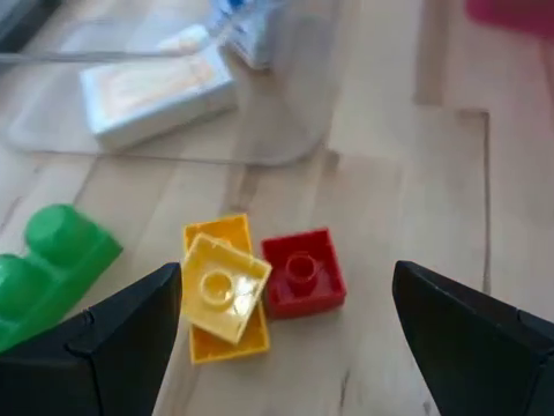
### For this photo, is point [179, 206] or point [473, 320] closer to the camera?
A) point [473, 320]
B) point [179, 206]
A

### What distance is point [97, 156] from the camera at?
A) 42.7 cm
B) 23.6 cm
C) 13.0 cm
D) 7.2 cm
B

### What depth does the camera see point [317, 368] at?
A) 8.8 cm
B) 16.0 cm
B

